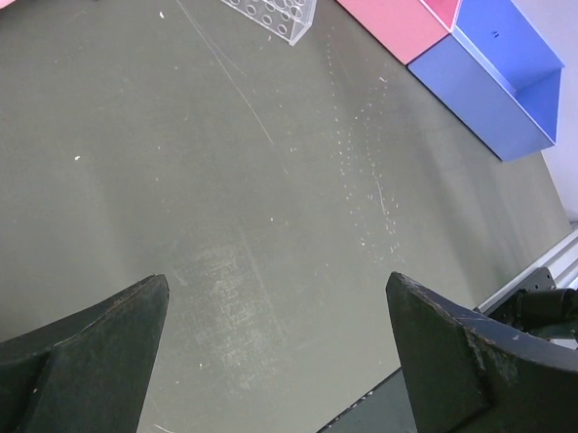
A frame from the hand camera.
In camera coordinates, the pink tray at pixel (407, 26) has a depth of 45 centimetres.
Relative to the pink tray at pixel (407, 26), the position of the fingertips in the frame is lower.
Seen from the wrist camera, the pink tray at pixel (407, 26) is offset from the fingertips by 16 centimetres to the right.
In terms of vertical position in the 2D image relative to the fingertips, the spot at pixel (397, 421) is further down.
